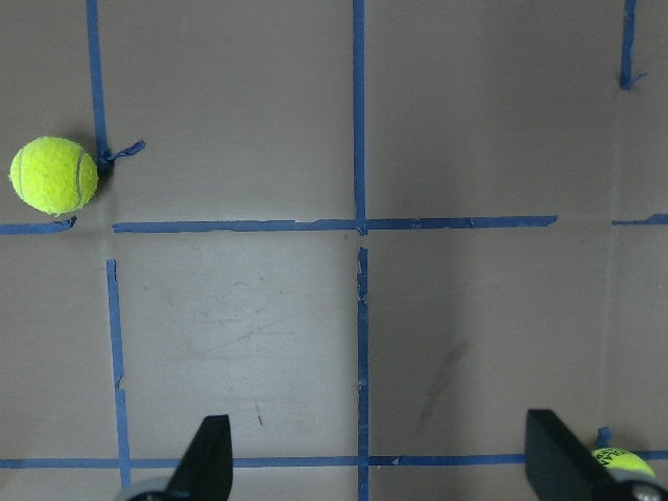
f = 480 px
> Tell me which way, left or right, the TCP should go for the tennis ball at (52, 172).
left
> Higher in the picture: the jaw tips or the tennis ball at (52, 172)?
the tennis ball at (52, 172)
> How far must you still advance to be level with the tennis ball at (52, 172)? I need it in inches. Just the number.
9.7
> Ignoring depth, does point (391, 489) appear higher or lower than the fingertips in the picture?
lower
